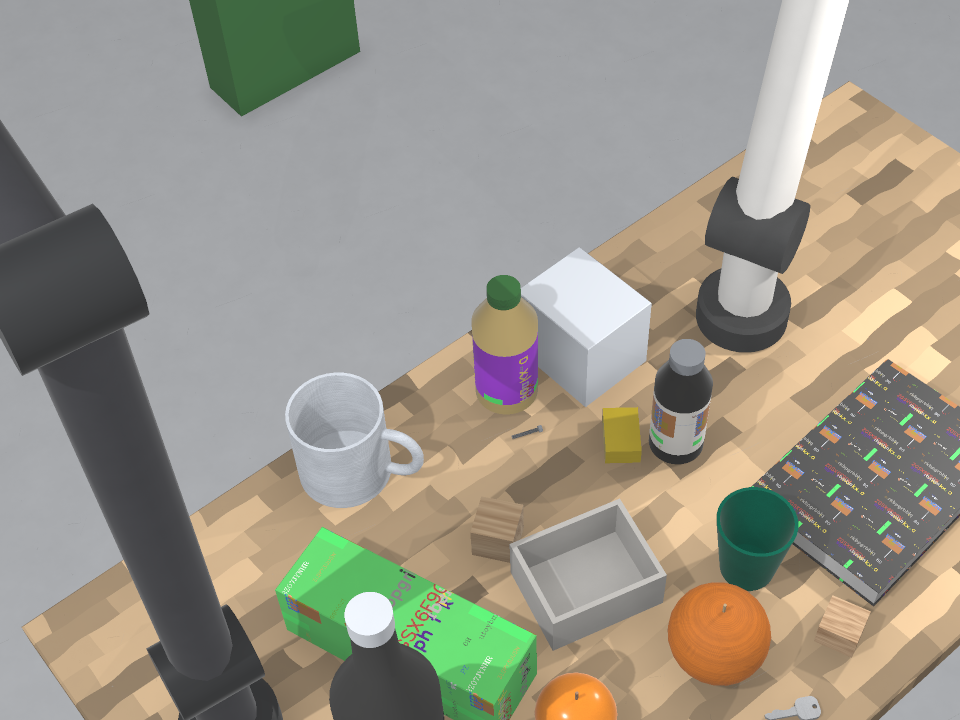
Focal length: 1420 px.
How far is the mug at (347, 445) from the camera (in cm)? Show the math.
Physical size ≈ 12.0 cm
Edge pixels: (308, 380), (377, 494)
Size in the image = sqrt((377 - 308)^2 + (494 - 380)^2) = 133 px
Depth = focal length * physical size / size in the image = 1420 * 12.0 / 133 = 128.1 cm
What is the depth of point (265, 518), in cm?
127.6
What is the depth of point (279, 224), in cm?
256.6
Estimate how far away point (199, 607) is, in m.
0.941
